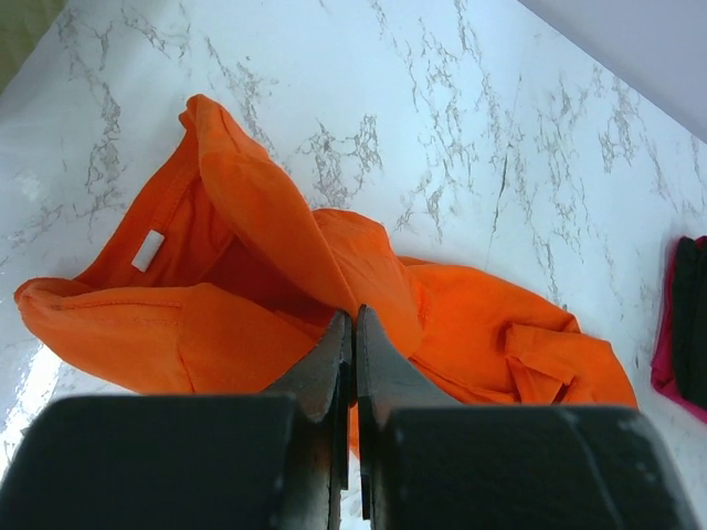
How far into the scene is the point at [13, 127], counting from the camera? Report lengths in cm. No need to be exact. 26 centimeters
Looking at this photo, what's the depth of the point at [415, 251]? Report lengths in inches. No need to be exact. 15 inches
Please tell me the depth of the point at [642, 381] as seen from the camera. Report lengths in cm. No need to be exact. 49 centimeters
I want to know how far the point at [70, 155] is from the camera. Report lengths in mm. 276 millimeters
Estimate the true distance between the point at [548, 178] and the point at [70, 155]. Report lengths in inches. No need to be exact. 17 inches
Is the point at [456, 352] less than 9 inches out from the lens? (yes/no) No
